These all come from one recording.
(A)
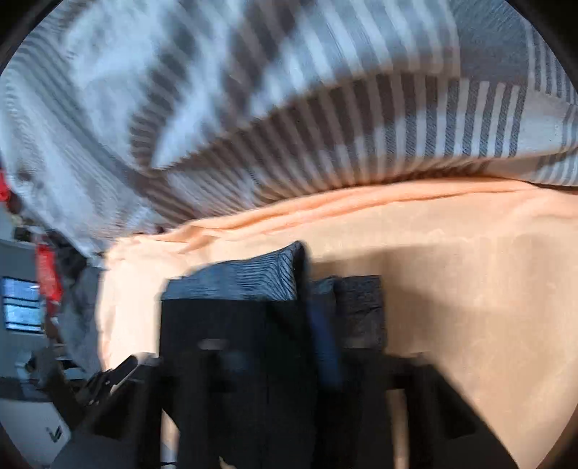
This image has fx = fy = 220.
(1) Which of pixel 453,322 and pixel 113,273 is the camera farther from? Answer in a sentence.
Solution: Pixel 113,273 is further.
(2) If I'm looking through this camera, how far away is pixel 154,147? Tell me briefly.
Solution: Around 16.2 cm.
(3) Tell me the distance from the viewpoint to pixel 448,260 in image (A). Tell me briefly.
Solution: Roughly 14.1 cm from the viewpoint.
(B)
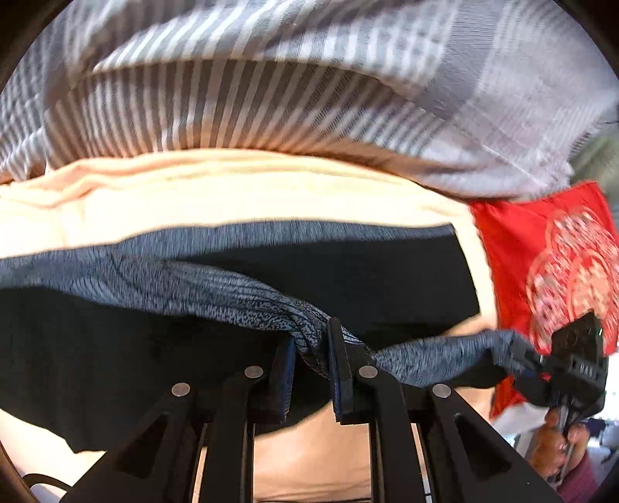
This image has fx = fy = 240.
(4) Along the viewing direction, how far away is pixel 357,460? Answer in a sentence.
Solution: The depth is 15.3 cm.
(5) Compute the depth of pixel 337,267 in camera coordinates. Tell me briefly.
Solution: About 18.2 cm.
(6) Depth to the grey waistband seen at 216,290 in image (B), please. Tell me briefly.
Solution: 12.1 cm from the camera.
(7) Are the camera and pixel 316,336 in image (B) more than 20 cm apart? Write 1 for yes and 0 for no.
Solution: 0
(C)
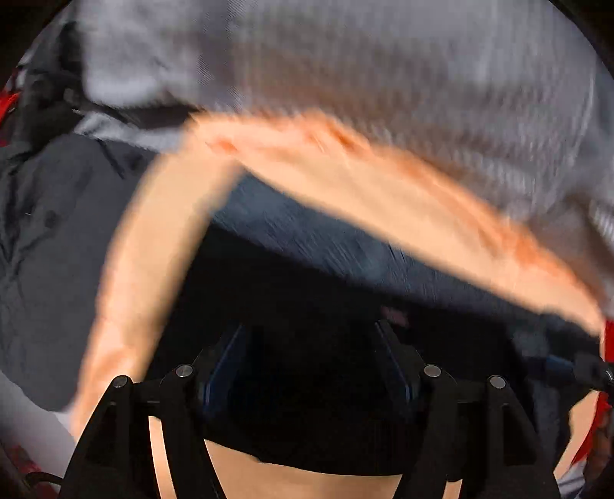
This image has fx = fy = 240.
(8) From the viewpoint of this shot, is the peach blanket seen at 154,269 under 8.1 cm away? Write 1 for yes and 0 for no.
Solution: 0
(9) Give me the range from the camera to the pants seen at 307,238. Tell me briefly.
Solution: 14.9 cm, roughly.
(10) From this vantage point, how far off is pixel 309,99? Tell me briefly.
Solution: Roughly 15.1 cm.
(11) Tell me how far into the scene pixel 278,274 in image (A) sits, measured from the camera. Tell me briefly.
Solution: Looks like 12.4 cm.
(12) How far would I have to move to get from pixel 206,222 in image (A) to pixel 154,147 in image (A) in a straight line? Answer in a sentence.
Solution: It comes to 12.6 cm.
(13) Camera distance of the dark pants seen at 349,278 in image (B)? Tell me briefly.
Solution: Roughly 18.3 cm.
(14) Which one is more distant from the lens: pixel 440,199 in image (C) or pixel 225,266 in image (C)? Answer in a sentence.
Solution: Pixel 440,199 in image (C) is deeper.
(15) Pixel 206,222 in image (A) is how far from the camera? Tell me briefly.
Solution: Close to 27.3 cm.
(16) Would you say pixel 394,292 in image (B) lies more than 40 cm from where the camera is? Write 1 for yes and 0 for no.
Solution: 0
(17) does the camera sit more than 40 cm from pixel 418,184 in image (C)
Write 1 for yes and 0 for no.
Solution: 0
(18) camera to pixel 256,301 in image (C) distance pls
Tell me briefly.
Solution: 13.2 cm or so.
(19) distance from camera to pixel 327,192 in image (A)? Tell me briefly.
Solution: Maybe 19.5 cm.
